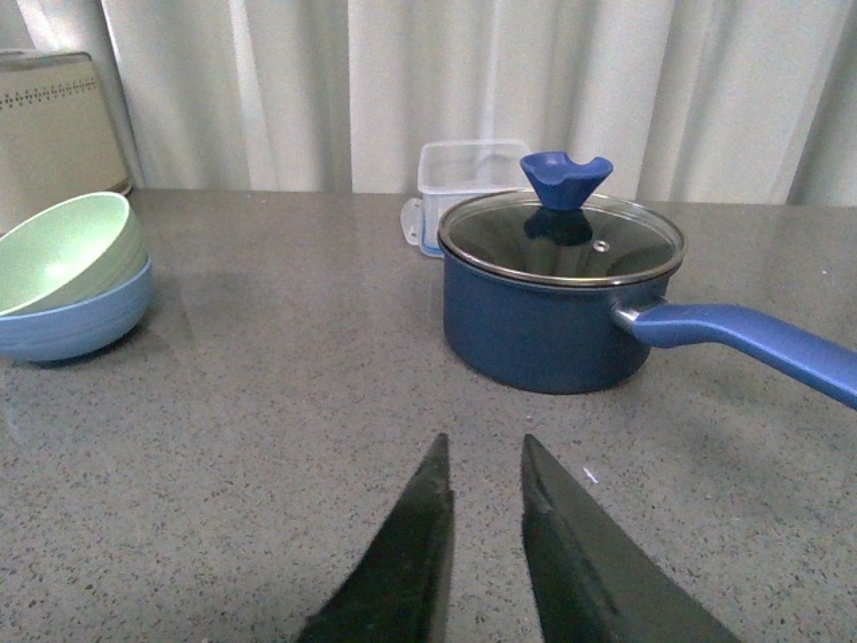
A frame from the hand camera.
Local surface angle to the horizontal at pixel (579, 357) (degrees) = 84°
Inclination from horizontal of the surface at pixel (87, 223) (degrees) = 88°
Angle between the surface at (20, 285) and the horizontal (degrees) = 69°
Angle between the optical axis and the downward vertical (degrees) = 60°
